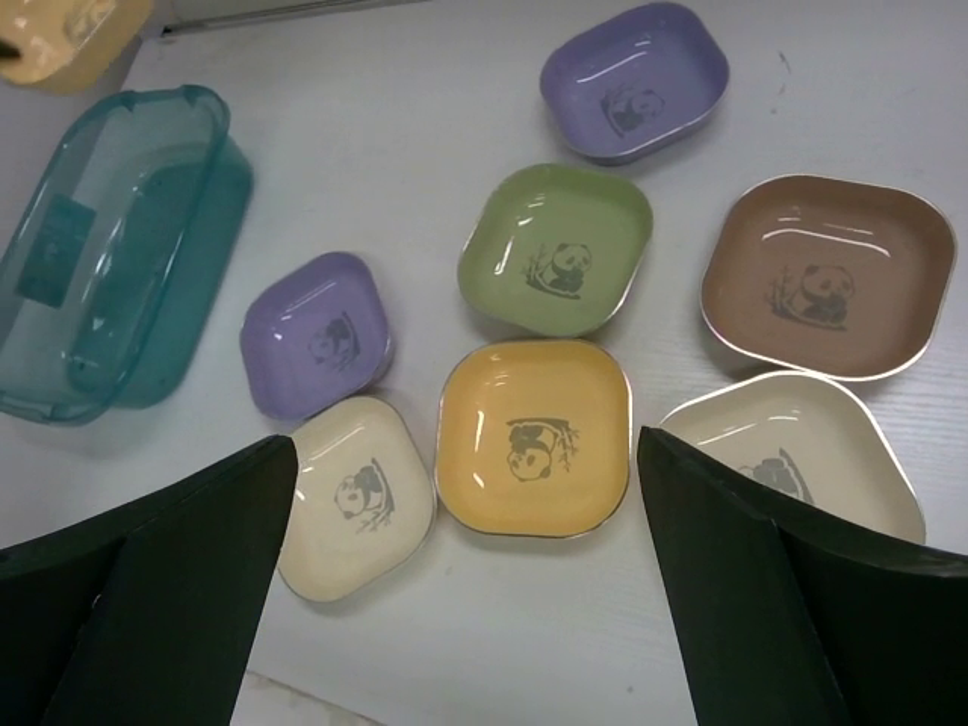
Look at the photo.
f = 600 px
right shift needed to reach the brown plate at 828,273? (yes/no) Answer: yes
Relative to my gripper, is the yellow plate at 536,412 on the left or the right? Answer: right
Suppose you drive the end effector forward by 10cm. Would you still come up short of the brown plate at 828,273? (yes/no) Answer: yes
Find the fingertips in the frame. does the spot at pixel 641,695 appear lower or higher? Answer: lower
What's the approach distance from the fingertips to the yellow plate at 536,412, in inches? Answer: 7.5in
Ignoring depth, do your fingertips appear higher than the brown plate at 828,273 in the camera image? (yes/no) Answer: no
